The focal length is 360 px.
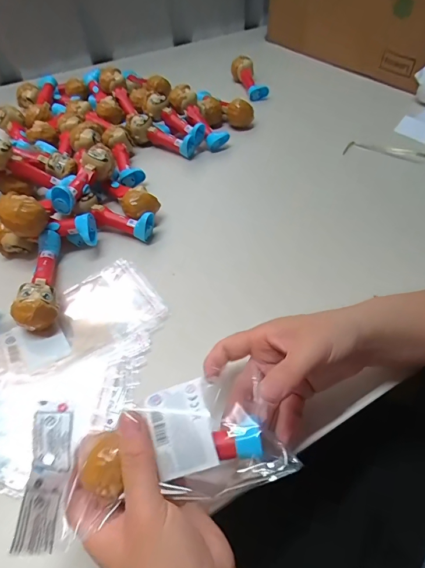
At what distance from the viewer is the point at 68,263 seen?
445 millimetres

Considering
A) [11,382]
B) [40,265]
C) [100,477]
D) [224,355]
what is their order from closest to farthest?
1. [100,477]
2. [224,355]
3. [11,382]
4. [40,265]

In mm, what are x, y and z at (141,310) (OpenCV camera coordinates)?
(-77, 29, 390)

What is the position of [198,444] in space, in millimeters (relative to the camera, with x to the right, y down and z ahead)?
(-9, 105, 236)

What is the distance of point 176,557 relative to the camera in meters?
0.20

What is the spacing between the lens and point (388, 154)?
0.59 m

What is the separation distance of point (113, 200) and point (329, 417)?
1.299 feet

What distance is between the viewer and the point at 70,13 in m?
0.76

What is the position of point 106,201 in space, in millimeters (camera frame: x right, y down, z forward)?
(-151, -118, 514)

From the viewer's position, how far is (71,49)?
80.0 centimetres

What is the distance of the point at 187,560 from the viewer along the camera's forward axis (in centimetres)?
19.9

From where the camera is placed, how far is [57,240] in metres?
0.43

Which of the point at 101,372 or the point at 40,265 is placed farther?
the point at 40,265

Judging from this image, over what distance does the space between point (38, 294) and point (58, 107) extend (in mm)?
449

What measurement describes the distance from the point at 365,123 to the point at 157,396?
823 millimetres

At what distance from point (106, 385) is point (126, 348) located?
0.04m

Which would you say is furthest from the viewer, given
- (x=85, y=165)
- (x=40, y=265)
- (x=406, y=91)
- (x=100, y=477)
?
(x=406, y=91)

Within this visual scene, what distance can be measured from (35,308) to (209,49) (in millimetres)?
821

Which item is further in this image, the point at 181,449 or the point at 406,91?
the point at 406,91

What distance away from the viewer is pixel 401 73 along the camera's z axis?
0.76 metres

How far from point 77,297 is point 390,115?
0.74 meters

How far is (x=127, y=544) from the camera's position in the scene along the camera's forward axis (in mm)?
207

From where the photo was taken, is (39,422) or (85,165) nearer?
(39,422)
